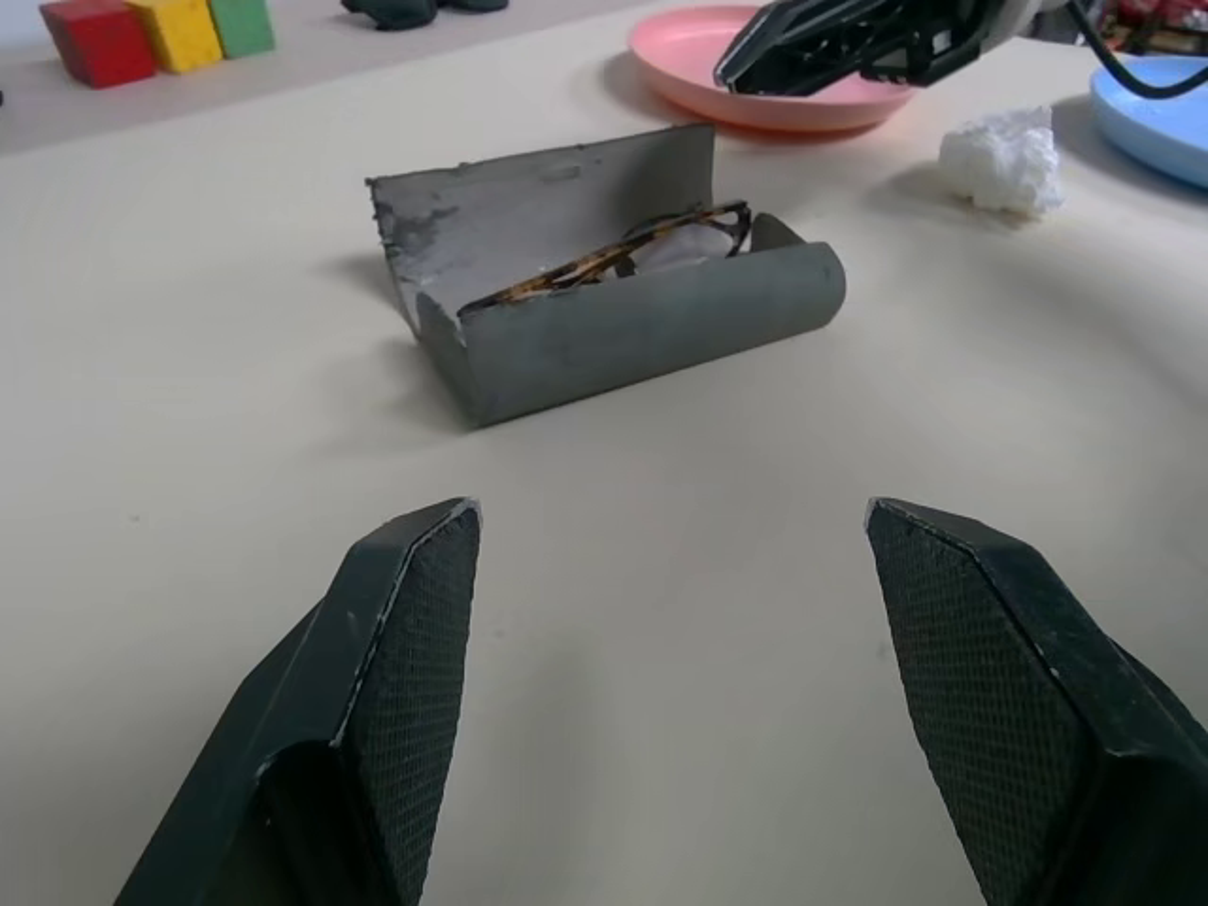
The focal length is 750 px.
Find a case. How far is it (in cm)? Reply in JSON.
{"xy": [625, 350], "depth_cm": 26.0}
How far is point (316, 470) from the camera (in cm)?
23.2
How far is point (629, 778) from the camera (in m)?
0.16
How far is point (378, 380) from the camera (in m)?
0.26
